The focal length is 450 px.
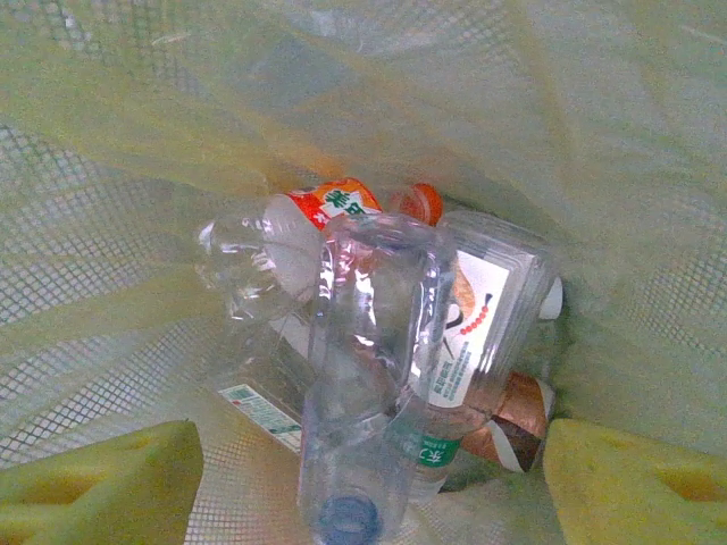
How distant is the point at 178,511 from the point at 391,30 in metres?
0.134

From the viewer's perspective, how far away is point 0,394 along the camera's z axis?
15.5cm

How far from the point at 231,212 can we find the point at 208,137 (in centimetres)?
4.5

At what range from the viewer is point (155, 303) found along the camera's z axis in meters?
0.204

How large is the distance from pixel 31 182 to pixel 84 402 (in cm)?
9.0

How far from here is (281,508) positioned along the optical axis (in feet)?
0.825

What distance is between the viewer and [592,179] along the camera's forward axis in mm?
163

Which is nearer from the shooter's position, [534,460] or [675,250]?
[675,250]

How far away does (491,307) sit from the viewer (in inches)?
7.62

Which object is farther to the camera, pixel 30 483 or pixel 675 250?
pixel 675 250

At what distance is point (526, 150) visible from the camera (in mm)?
179

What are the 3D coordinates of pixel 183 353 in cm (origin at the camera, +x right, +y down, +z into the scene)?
(-9.2, 3.9, 22.5)

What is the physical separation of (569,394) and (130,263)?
0.805ft

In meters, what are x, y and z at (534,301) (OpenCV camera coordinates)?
(0.075, 0.011, 0.198)

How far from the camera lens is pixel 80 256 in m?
0.168

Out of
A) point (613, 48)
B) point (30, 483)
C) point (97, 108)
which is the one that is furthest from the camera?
point (97, 108)

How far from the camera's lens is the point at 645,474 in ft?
0.218

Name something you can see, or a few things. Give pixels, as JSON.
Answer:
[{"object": "clear bottle", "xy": [370, 341]}]
